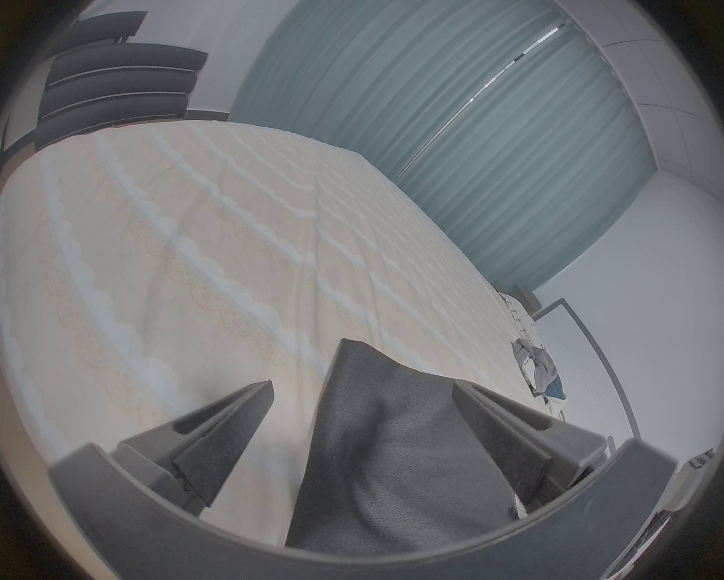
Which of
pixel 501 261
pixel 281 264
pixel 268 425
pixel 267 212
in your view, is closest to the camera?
pixel 268 425

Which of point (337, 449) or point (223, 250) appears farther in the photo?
point (223, 250)

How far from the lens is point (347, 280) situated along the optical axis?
0.725 ft

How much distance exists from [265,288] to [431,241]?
0.676 meters

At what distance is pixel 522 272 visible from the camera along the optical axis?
1.526 meters

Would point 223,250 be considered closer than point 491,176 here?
Yes

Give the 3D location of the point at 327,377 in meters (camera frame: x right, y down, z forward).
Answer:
(-0.025, 0.064, 0.136)

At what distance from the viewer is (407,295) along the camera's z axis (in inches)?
11.66

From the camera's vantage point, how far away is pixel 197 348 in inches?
3.52

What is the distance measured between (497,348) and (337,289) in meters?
0.526

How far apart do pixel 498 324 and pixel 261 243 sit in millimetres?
832

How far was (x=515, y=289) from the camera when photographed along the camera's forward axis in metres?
1.644

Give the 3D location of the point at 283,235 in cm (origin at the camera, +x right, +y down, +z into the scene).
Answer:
(-8.1, -5.8, 19.4)

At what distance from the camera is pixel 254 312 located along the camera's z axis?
0.418 feet

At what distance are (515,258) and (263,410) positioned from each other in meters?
2.021

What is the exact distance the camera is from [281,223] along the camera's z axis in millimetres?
203

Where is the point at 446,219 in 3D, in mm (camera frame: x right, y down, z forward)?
(671, -555, 1416)

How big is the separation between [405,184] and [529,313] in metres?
1.574

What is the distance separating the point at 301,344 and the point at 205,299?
7.3cm

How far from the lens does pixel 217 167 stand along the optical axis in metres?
0.183

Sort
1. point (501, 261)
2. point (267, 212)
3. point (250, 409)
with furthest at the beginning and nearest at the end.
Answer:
point (501, 261), point (267, 212), point (250, 409)

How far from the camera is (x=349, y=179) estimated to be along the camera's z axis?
50.7 cm

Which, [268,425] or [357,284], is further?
[357,284]
